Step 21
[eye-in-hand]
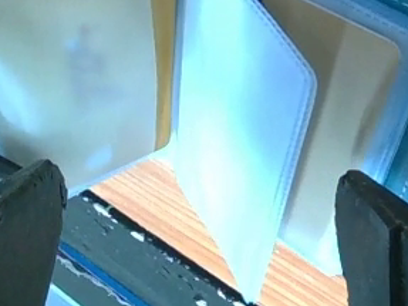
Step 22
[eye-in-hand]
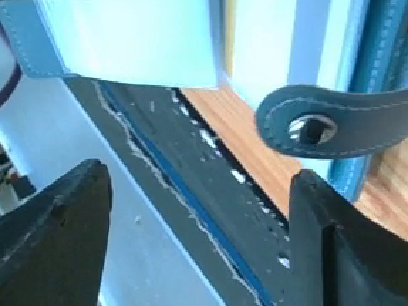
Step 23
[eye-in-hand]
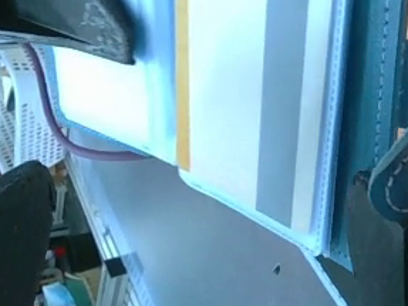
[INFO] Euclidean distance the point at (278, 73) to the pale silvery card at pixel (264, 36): 10 mm
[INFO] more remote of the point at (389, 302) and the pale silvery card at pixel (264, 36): the pale silvery card at pixel (264, 36)
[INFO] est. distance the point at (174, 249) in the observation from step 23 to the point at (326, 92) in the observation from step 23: 586 mm
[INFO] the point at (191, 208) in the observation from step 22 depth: 333 mm
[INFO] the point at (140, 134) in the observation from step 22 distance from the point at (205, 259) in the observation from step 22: 81 mm
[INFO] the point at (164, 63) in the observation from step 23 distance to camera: 188 mm
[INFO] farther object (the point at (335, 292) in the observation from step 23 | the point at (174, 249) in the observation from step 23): the point at (174, 249) in the observation from step 23
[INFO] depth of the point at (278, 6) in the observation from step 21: 134 mm
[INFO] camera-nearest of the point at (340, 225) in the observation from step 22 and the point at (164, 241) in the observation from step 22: the point at (340, 225) in the observation from step 22
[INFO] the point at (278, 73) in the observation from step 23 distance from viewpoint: 154 mm
